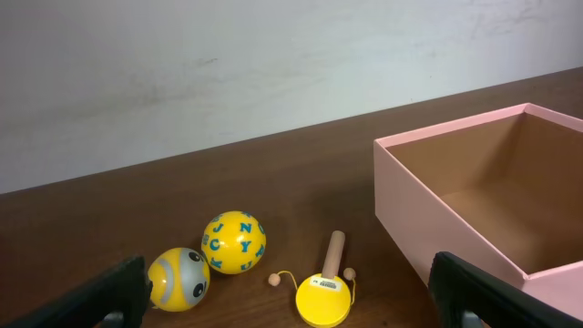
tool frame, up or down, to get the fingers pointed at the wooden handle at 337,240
In the tool frame, the vertical direction toward the wooden handle at 337,240 is down.
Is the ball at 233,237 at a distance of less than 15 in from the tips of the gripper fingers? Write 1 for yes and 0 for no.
1
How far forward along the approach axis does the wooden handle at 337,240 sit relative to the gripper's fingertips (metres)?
Measured along the approach axis, the fingertips are short of the wooden handle at 337,240 by 0.175 m.
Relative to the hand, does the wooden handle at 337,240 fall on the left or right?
In the photo, the wooden handle at 337,240 is found to the right of the gripper.
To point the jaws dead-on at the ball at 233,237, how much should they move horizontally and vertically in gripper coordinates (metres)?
The in-plane displacement from the gripper axis to the ball at 233,237 amounts to 0.056 m left and 0.114 m down.
